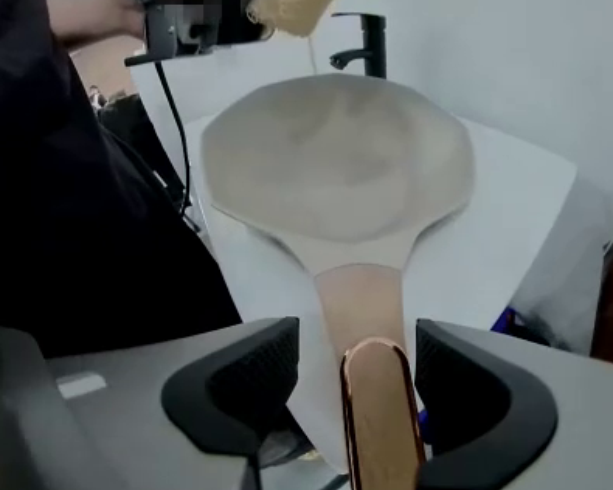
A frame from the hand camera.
[request] Not the pixel distance, the real one: how far is the spot at (187, 113) from the spot at (308, 87)? Reply in plain English.
[reply] The straight-line distance between the spot at (187, 113) and the spot at (308, 87) is 45.6 cm.
[request] How far does the camera sit from the spot at (263, 255)? Reply in plain English.
[reply] The camera sees the spot at (263, 255) at a depth of 21.5 cm.
[request] What depth does the camera see the spot at (458, 228) at? Reply in plain English.
[reply] From the viewpoint of this photo, the spot at (458, 228) is 17.7 cm away.
[request] Please report how much more distance separates the camera from the spot at (401, 44) than from the spot at (452, 233). Reply in plain English.
[reply] The distance from the camera to the spot at (401, 44) minus the distance to the spot at (452, 233) comes out to 15.1 cm.
[request] At what distance from the camera does the spot at (187, 113) appear? Reply in plain English.
[reply] By my estimate, the spot at (187, 113) is 57.5 cm from the camera.
[request] Looking at this photo, what's the depth of the spot at (308, 87)? Reply in plain English.
[reply] By my estimate, the spot at (308, 87) is 29.8 cm from the camera.
[request] Estimate how far from the lens the spot at (494, 93) is. Reply in plain English.
[reply] The distance between the camera and the spot at (494, 93) comes out to 24.1 cm.
[request] What's the as-the-crow-flies distance from the spot at (458, 228) to the spot at (401, 44)? Reply in plain English.
[reply] Measured in 3D, the distance from the spot at (458, 228) to the spot at (401, 44) is 40.9 cm.
